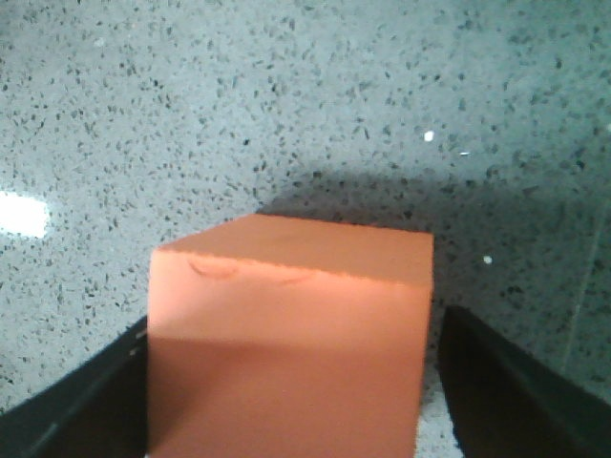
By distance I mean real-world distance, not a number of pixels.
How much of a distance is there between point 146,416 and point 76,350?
10.3 centimetres

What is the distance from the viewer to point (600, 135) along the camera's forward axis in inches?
5.15

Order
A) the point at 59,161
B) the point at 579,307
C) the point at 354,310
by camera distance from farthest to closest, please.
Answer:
the point at 59,161
the point at 579,307
the point at 354,310

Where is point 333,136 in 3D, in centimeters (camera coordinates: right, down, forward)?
(1.0, -2.6, 15.0)

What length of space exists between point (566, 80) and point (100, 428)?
0.459 feet

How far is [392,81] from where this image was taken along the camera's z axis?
14.3 cm

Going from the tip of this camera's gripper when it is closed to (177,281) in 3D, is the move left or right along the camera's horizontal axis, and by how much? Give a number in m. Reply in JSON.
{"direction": "left", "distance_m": 0.030}

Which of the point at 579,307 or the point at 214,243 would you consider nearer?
the point at 214,243

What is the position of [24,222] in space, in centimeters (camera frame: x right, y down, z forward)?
(-10.9, 0.2, 18.6)

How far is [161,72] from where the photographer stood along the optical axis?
163 mm

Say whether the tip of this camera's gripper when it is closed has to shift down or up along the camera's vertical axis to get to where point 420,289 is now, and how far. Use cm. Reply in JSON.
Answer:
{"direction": "up", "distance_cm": 1.8}

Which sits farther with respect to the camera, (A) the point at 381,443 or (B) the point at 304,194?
(B) the point at 304,194

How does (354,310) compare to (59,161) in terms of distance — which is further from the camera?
(59,161)

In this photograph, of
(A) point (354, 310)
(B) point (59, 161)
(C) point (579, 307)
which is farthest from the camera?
(B) point (59, 161)

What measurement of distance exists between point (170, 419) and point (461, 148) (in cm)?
10.7

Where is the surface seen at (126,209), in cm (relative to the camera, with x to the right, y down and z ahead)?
(-6.5, -0.3, 17.3)

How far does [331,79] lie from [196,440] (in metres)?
0.107

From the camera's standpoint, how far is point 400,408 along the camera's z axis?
92 mm

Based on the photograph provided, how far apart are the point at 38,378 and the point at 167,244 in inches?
5.12

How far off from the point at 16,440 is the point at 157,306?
0.130 feet

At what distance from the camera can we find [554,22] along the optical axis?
0.428 feet

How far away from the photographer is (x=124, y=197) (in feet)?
0.567

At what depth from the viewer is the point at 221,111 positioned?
0.159 metres

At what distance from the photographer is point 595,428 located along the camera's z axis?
0.067 meters

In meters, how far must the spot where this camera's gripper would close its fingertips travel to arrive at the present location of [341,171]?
0.059

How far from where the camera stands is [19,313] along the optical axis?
0.192 meters

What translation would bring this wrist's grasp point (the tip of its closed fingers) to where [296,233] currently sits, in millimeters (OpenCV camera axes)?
(-5, -28, 14)
